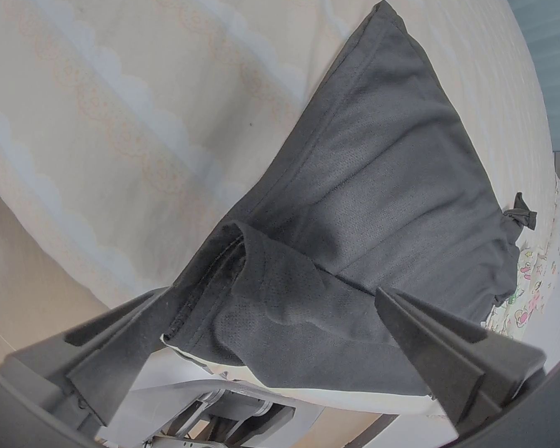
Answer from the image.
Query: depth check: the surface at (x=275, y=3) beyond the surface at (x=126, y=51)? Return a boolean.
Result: True
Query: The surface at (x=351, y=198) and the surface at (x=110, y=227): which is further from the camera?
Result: The surface at (x=351, y=198)
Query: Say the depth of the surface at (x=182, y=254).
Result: 11.9 cm
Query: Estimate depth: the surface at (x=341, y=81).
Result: 11.7 cm
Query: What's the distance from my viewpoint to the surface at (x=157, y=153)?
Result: 10.2 cm
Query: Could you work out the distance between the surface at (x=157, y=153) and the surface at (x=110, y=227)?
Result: 5.0 cm
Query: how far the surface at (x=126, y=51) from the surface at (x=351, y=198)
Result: 16.4 cm
